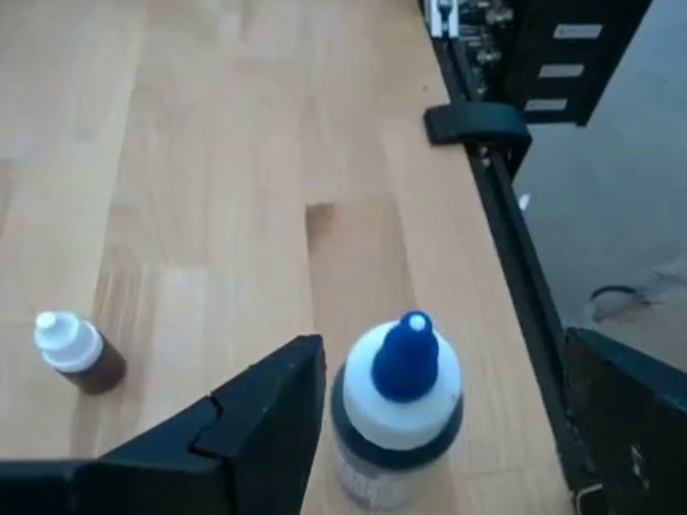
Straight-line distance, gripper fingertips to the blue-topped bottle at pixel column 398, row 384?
1.2 cm.
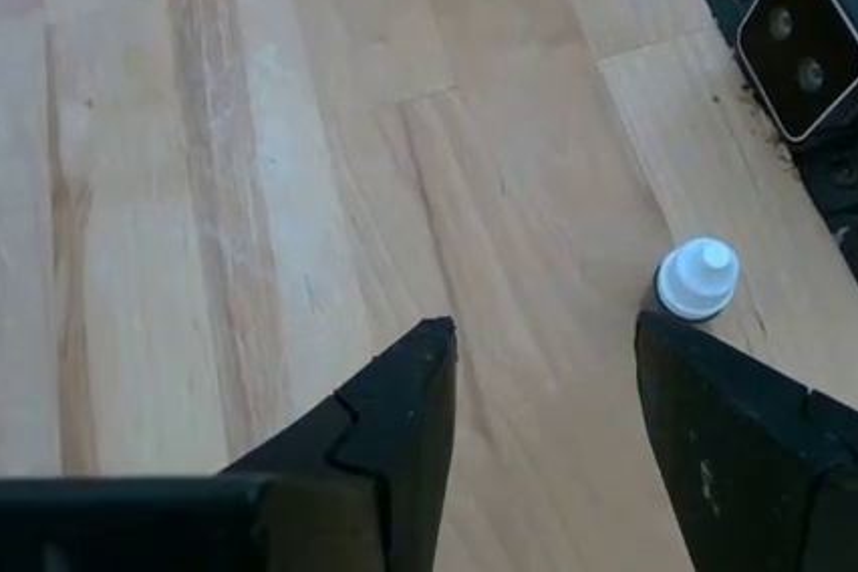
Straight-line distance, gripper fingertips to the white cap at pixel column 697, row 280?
5.3 cm.
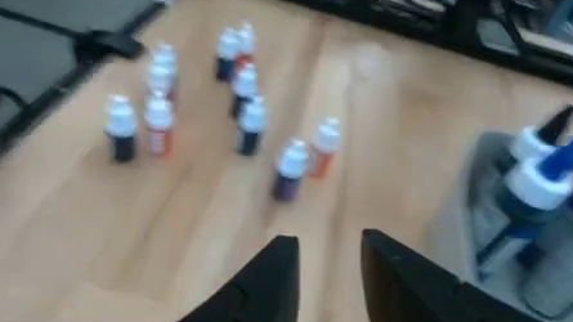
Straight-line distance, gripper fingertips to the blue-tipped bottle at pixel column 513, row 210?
15.9 cm.
